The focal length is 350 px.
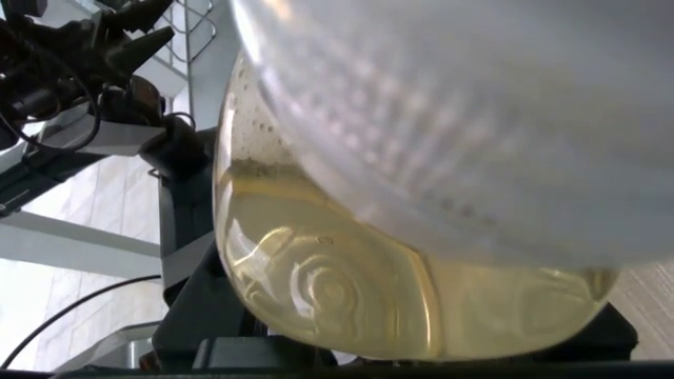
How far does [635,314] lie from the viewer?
29.5cm

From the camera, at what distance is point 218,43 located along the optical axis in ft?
8.872

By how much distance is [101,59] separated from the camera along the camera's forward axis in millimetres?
395

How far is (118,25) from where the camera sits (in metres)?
0.432

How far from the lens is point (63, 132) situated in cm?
43.5

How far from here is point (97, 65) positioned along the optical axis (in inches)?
15.76

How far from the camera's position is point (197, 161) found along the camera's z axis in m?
0.537

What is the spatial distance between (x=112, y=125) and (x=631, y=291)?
594 millimetres

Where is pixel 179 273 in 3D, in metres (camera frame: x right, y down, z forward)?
(-0.207, 0.109, 0.457)

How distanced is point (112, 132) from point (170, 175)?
106mm

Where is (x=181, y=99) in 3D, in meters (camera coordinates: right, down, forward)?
(-1.201, -0.713, 2.679)

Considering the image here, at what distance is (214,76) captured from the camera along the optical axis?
2.533 m

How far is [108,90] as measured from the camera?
430 millimetres

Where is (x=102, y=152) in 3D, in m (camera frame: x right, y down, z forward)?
(-0.308, -0.051, 0.453)
